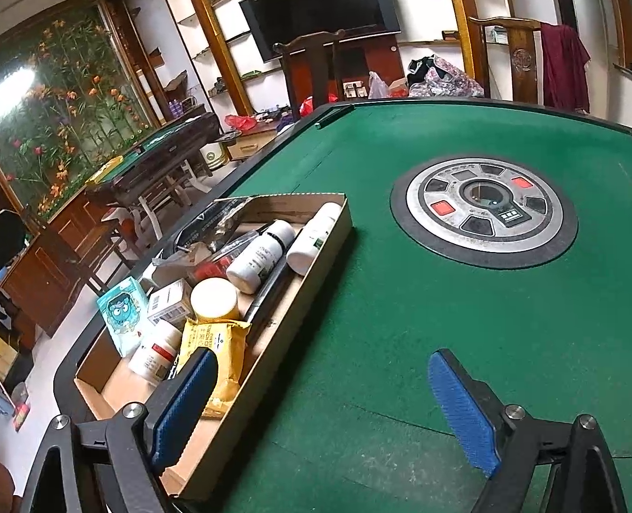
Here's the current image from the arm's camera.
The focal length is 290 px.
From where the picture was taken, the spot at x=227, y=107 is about 107 inches away.
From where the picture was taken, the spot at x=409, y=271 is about 9 inches away.
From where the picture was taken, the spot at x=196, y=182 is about 76 inches away.
